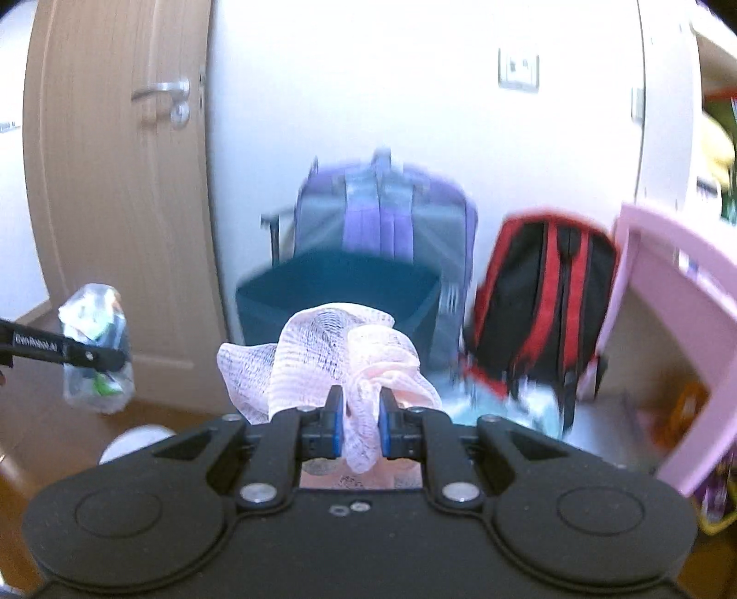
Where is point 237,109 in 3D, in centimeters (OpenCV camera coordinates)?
(-30.2, -49.7, 69.4)

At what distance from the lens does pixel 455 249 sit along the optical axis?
52.4 centimetres

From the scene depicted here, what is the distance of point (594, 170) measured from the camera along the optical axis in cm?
53.5

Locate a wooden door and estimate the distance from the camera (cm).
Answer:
(120,184), 70.2 cm

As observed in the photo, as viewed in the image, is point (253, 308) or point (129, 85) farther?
point (129, 85)

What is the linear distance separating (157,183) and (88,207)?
287 mm

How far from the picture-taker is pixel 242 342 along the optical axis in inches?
41.24

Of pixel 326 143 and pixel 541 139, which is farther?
pixel 326 143

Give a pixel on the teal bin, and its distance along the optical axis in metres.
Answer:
[336,290], 0.547 metres

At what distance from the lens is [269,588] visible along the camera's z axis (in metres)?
0.04

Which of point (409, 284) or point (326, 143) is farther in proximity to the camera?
point (326, 143)

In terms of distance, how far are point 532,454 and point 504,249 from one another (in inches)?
23.61

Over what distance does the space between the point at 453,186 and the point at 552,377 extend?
434 millimetres

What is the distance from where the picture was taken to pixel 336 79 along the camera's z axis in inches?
24.11

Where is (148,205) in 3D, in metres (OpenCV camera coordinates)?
(-0.547, -0.276, 0.731)

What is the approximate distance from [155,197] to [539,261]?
89.1 centimetres

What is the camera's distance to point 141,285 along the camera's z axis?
0.85 m

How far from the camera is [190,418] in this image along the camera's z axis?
1.05 m

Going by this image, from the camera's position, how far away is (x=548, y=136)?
54.1 centimetres
